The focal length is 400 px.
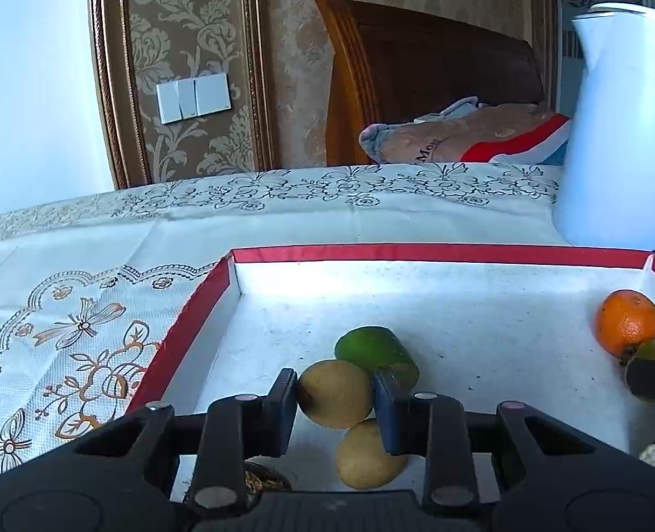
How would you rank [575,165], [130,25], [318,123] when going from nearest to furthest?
[575,165] → [130,25] → [318,123]

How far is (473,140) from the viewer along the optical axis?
1024mm

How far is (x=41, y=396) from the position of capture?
189mm

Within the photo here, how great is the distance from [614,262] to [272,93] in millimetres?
962

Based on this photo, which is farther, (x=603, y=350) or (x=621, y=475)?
(x=603, y=350)

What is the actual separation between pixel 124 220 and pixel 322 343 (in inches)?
12.35

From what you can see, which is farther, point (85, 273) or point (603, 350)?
point (85, 273)

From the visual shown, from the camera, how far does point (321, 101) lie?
113.0cm

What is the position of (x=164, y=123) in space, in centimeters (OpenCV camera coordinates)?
(-35.0, -30.8, 78.2)

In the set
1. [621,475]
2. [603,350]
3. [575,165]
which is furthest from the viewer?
[575,165]

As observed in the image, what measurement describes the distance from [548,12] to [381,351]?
3277 mm

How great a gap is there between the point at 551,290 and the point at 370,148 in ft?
2.864

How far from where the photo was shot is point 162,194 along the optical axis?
1.632ft

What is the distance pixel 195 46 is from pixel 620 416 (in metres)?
0.941

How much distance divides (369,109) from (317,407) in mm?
1070

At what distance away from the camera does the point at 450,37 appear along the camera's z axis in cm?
137.1

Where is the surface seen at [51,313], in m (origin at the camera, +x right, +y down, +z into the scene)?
(-0.223, 0.036, 0.269)

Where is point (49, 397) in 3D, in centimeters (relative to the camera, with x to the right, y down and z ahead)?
(-16.7, 7.6, 19.0)

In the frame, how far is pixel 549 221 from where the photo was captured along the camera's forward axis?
0.368 metres

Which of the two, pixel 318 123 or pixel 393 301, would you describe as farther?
pixel 318 123

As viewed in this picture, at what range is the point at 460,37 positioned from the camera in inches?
55.91

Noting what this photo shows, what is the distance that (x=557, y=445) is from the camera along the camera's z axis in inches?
2.97

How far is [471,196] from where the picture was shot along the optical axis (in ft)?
1.412
